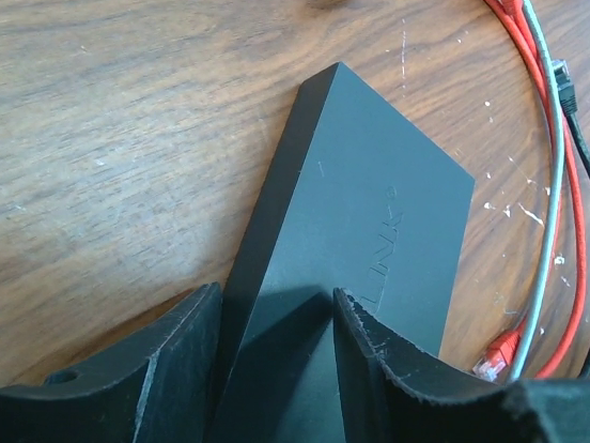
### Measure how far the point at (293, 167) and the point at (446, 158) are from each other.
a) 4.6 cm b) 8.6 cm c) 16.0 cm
b)

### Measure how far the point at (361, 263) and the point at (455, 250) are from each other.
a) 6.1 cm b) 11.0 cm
a)

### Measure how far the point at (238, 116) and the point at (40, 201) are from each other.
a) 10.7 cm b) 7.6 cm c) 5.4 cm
b)

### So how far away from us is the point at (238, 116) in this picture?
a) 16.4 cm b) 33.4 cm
a)

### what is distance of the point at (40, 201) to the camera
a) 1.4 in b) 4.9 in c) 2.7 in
b)

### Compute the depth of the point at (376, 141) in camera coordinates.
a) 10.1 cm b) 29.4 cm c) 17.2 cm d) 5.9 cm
c)

